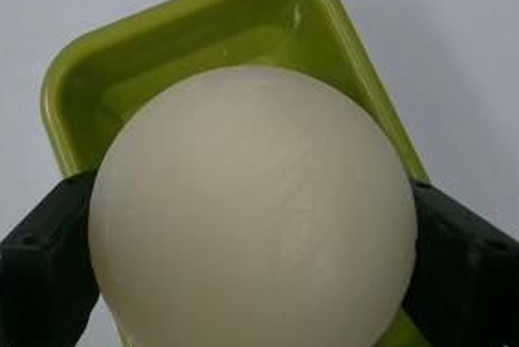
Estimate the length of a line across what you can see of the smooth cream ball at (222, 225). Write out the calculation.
Real size ≈ 6.3 cm
Endpoints: (90, 225), (415, 225)
Apparent size = 415 − 90 = 325 px
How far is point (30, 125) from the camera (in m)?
0.151
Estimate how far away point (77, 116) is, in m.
0.120
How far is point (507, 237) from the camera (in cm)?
6.8
